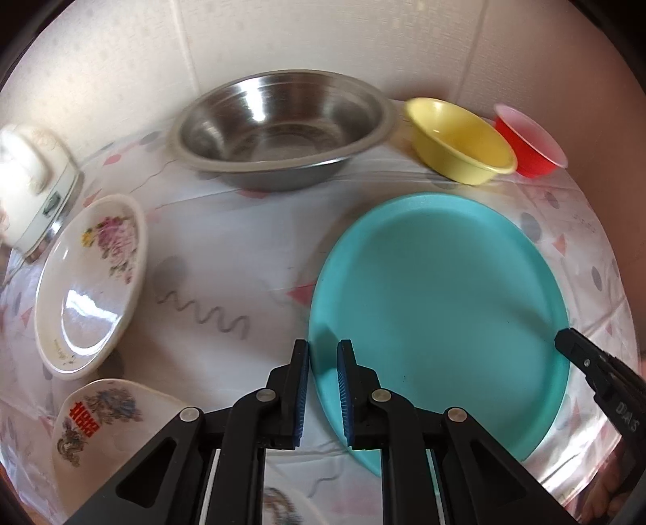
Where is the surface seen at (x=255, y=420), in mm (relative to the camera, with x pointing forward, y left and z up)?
(64, 20, -41)

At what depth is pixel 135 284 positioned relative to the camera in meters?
0.122

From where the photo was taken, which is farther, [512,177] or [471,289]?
[512,177]

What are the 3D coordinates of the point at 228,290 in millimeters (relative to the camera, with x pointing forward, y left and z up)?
(142, 56, -5)

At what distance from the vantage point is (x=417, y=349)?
13.1cm

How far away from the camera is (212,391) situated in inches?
4.63

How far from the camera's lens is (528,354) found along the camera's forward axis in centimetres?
12.7

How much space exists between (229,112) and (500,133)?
0.962 feet

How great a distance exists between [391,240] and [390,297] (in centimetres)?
3.9

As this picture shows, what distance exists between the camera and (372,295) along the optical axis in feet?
0.464

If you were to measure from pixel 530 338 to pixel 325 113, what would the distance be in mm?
258

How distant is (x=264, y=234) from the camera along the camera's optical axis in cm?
15.8

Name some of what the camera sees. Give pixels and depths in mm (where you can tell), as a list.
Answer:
- red bowl (529,141)
- dragon-printed white plate (101,424)
- large teal plate (440,307): 140 mm
- floral white dish (89,282)
- steel bowl (282,129): 206 mm
- white electric cooker (32,181)

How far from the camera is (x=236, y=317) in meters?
0.135

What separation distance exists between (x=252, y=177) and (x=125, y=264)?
0.121 m

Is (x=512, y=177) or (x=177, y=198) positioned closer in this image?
(x=177, y=198)

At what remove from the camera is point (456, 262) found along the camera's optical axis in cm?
15.1

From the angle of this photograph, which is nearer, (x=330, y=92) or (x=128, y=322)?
(x=128, y=322)
